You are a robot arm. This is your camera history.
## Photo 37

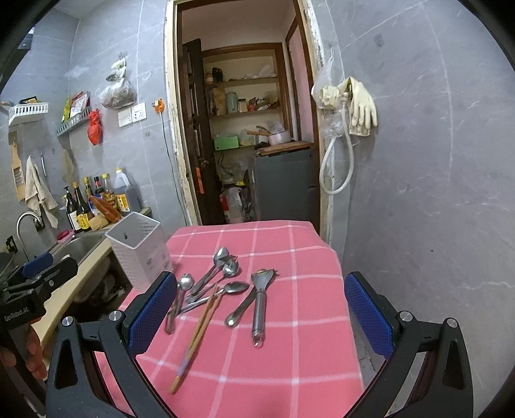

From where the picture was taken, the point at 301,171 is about 51.9 inches away.
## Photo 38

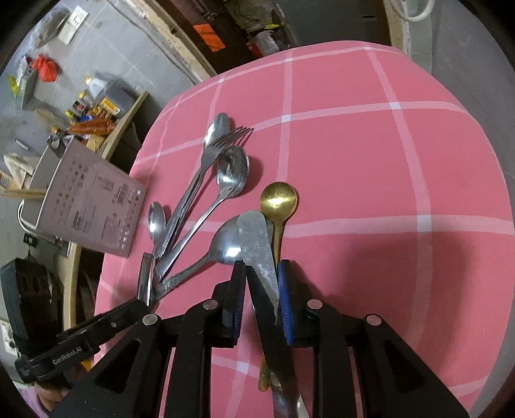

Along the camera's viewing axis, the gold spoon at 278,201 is 5.2 inches out.
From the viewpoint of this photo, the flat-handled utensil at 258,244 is 5.0 inches away.
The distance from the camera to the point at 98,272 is 21.2 inches.
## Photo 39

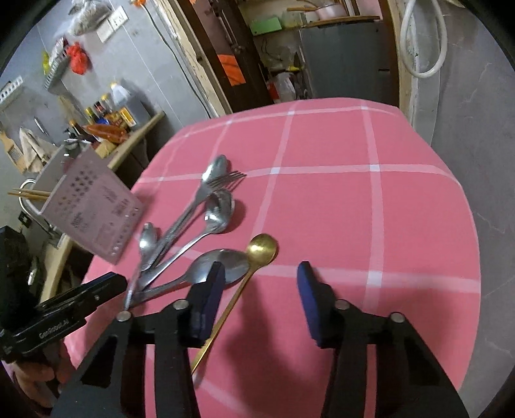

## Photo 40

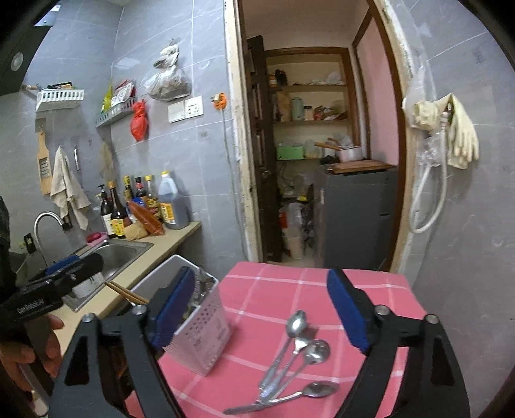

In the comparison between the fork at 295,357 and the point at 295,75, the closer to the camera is the fork at 295,357.
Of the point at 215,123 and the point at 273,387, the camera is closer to the point at 273,387.
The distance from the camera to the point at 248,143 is 29.3 inches.
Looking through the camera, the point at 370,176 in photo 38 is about 4.4 inches away.
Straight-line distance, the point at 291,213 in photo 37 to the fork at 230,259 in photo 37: 39.4 inches.
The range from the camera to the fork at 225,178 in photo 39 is 8.7 inches.
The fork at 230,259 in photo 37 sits 19.0 inches from the camera.
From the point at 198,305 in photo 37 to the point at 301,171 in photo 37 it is 45.5 inches.
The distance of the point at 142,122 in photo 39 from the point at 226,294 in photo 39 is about 31.0 inches.
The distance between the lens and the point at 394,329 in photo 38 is 2.9 inches.
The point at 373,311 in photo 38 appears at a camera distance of 3.3 inches.
